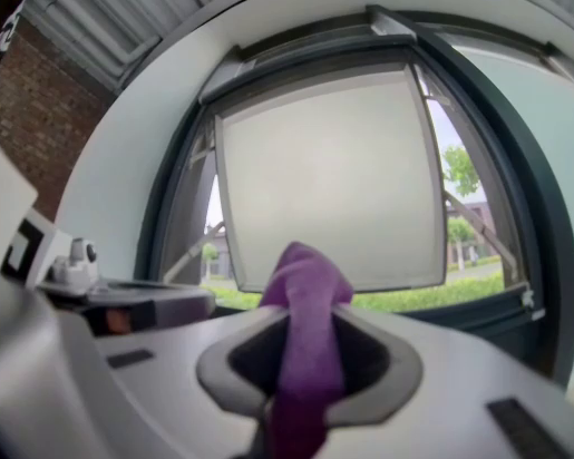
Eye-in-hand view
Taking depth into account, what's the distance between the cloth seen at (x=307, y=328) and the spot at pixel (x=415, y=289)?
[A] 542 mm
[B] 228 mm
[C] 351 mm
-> A
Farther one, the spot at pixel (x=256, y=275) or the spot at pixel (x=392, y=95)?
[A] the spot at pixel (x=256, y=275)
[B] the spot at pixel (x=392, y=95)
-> A
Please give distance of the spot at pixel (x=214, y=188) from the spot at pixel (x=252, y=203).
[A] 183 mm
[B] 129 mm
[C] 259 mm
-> A
